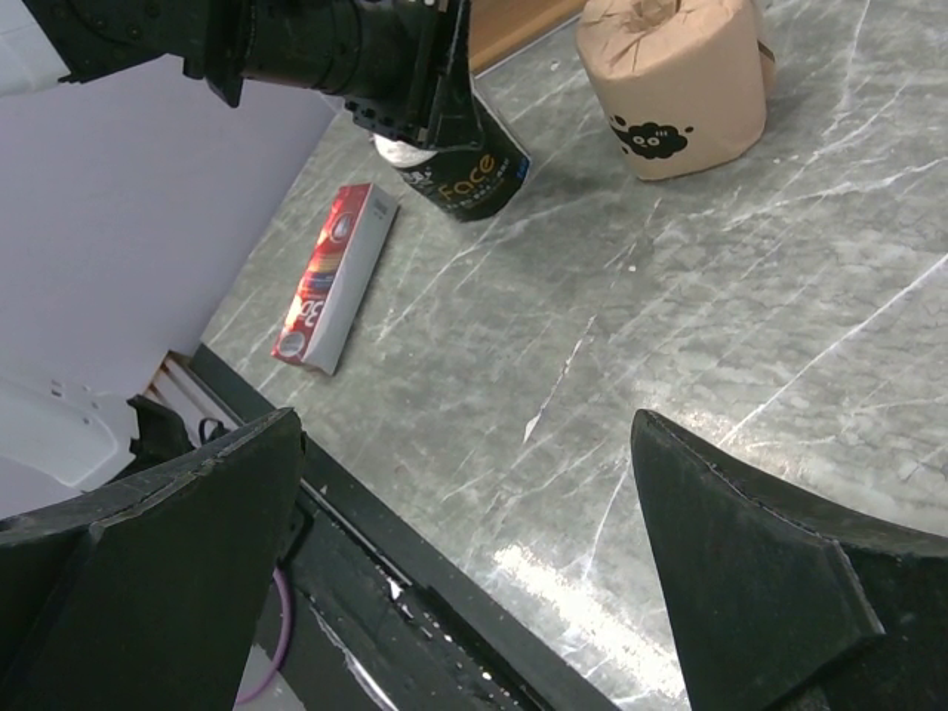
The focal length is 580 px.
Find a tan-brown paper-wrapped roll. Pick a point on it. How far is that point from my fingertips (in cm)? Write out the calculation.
Where the fingertips would meet: at (464, 425), depth ≈ 14.9 cm
Tan-brown paper-wrapped roll: at (676, 70), depth ≈ 35.1 cm
Ahead = object depth − fingertip depth = 35.1 − 14.9 = 20.2 cm
Right of the fingertips ≈ 12.1 cm
Down from the fingertips ≈ -19.0 cm
Straight-line distance = √(ahead² + right² + down²) = √(20.2² + 12.1² + (-19.0)²) = 30.3 cm
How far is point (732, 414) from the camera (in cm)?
35.7
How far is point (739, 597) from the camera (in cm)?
8.5
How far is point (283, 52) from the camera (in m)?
0.309
